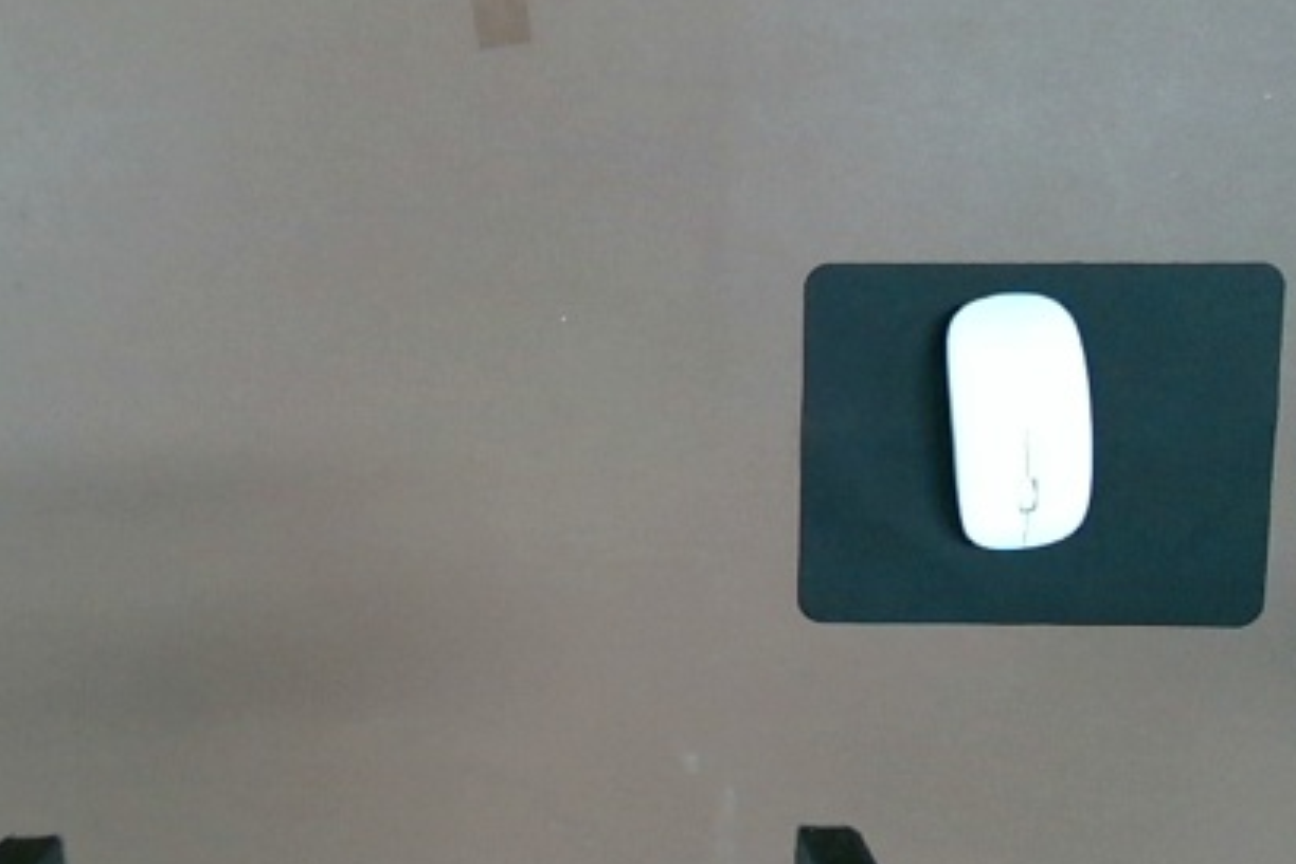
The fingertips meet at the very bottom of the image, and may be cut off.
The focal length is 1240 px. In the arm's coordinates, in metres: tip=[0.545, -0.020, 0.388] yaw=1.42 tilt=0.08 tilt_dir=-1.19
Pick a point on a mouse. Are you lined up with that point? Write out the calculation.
Mouse: pixel (1008, 344)
Spot straight below the gripper: (555, 413)
Error right in the image ≈ 0.196 m
Error up in the image ≈ 0.031 m
Image right, in the arm's axes = (cos(yaw), sin(yaw)) = (cos(1.42), sin(1.42)) = (0.150, 0.989)
Image up, in the arm's axes = (-sin(yaw), cos(yaw)) = (-0.989, 0.150)
Move = error right × image right + error up × image up = 0.196 × (0.150, 0.989) + 0.031 × (-0.989, 0.150) = (-0.001, 0.198) m
Goal = tip + move = (0.545, -0.020) + (-0.001, 0.198) = (0.544, 0.178) m
Length of the move = √((-0.001)² + 0.198²) = 0.198 m
Lined up (within 0.02 m)? 0.198 ≥ 0.02, so no
